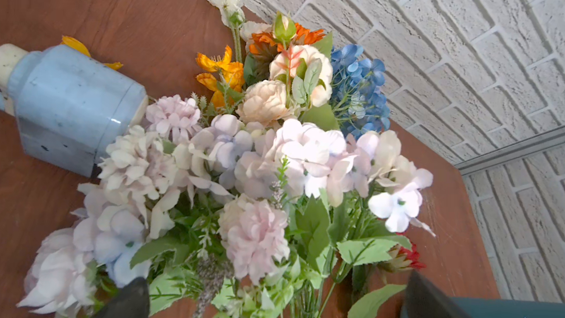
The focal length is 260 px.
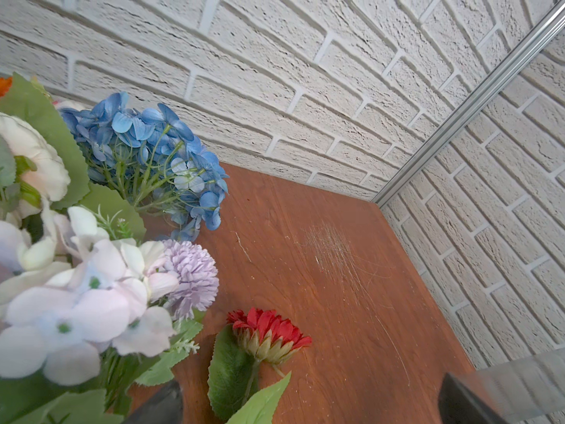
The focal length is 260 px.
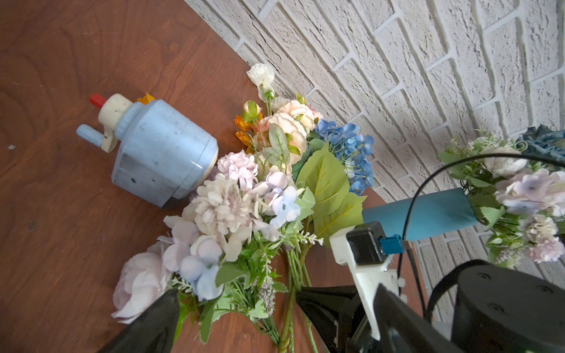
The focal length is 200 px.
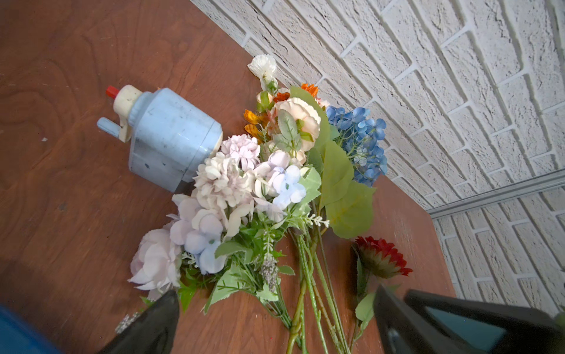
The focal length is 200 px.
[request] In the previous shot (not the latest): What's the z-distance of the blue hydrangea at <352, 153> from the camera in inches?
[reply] It's roughly 16.5 in from the lens.
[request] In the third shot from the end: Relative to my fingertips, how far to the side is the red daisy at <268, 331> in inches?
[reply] 1.6 in to the left, approximately.
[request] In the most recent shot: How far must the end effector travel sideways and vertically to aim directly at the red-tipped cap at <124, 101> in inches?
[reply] Go 4.8 in to the left and 2.8 in up.
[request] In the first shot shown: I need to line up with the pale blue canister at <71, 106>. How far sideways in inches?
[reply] 4.9 in to the left, roughly.
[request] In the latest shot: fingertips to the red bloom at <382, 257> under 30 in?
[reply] Yes.
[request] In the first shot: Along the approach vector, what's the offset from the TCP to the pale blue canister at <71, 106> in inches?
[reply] Around 3.6 in forward.
